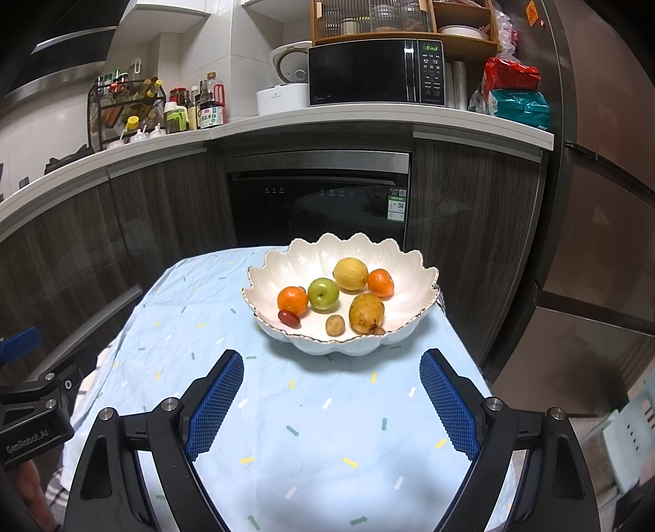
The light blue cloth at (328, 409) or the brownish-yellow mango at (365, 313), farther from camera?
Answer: the brownish-yellow mango
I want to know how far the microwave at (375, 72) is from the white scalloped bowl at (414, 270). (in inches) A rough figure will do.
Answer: about 25 inches
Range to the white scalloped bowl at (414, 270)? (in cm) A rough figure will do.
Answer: about 40 centimeters
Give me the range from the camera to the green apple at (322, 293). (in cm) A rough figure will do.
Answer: about 36 centimeters
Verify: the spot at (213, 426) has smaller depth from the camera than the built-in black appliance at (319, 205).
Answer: yes
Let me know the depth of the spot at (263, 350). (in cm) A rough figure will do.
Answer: about 33 centimeters
